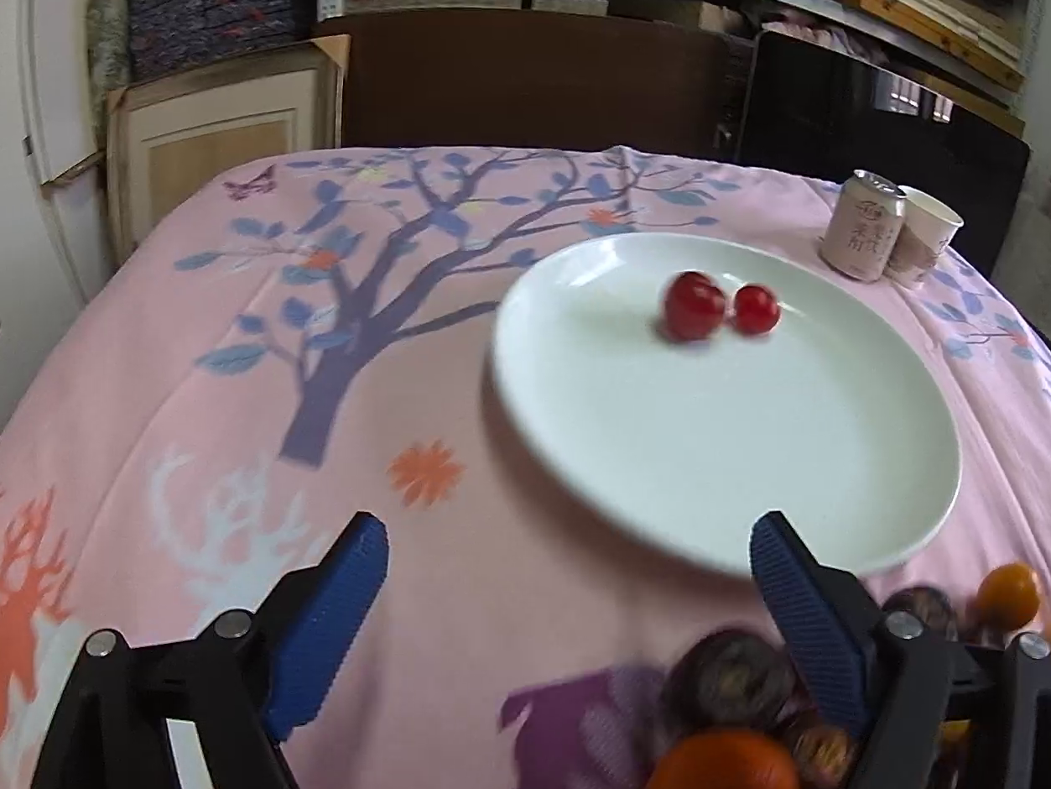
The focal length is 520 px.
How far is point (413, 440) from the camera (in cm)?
23.0
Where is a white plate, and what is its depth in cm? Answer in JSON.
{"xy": [824, 423], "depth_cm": 26.1}
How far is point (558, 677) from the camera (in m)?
0.160
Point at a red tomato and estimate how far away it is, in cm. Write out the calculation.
Location: (694, 301)
Endpoints: (695, 271), (695, 340)
Apparent size = 340 - 271 = 69 px
True size ≈ 3.9 cm
Distance = focal length · true size / apparent size = 520 · 3.9 / 69 = 29.4 cm
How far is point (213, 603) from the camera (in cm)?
15.3
